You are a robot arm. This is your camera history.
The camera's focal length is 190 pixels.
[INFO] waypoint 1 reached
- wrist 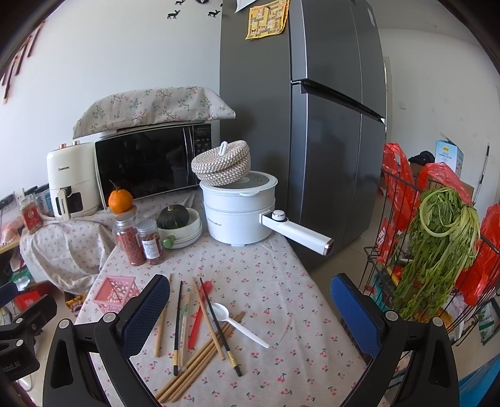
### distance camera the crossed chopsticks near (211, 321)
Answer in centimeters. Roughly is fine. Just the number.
34

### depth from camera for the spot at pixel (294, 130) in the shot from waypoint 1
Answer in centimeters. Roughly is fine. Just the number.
57

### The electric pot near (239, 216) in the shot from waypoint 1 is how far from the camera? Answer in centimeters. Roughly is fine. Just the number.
52

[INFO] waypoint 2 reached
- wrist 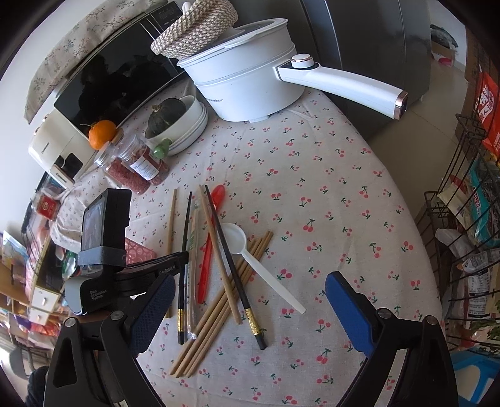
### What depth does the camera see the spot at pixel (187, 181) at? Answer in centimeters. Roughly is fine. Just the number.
35

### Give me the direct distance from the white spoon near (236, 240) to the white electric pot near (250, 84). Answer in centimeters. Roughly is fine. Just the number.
26

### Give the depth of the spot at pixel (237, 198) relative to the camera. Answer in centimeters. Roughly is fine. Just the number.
29

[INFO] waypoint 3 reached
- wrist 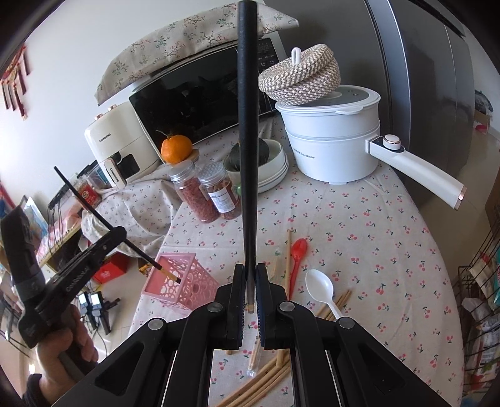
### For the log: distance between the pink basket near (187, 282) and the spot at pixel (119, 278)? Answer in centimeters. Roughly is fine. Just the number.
99

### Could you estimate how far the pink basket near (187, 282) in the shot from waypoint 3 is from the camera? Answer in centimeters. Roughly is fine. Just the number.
24

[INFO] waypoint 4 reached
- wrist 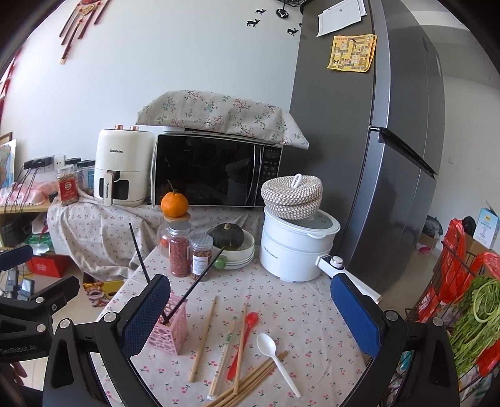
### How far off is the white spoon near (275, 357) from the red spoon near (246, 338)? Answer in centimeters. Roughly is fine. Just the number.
8

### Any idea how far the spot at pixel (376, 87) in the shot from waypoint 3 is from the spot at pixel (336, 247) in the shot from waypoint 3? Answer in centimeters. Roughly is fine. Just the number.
44

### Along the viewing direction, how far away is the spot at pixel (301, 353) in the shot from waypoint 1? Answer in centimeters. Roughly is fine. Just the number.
27

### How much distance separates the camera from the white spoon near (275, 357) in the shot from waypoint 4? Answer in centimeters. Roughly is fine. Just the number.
30

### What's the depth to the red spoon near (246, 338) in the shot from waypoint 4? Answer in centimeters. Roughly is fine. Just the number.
35

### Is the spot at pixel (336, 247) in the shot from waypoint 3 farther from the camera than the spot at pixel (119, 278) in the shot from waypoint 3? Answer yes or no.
No.

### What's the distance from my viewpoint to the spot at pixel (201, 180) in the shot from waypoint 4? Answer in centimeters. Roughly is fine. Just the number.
63

